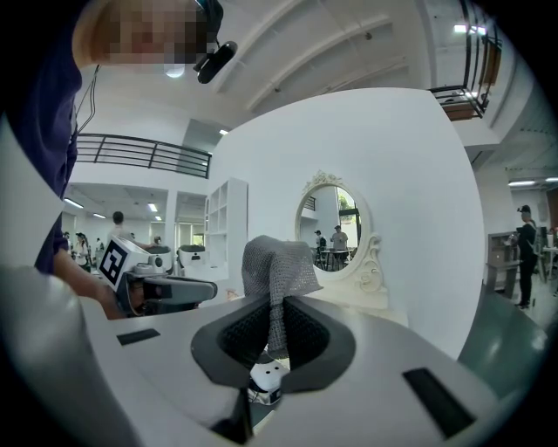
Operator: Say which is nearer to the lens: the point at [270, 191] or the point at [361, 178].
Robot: the point at [361, 178]
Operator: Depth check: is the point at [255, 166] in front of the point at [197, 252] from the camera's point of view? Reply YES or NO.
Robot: YES
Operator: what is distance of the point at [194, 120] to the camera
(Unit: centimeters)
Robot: 304.0 centimeters
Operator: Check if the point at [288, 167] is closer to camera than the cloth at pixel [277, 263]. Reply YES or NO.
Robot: NO
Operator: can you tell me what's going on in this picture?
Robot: a gripper is holding a piece of grey textured cloth in front of a white vanity mirror, with a person close by on the left and others in the background of a bright room.
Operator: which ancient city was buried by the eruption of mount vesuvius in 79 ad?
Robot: pompeii was buried by that eruption, along with nearby herculaneum.
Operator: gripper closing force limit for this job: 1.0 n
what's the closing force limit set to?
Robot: 1.0 n
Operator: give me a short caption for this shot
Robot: a gripper holds up a grey cloth near an ornate white mirror.
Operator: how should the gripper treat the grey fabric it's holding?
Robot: grip it gently, avoid snagging it
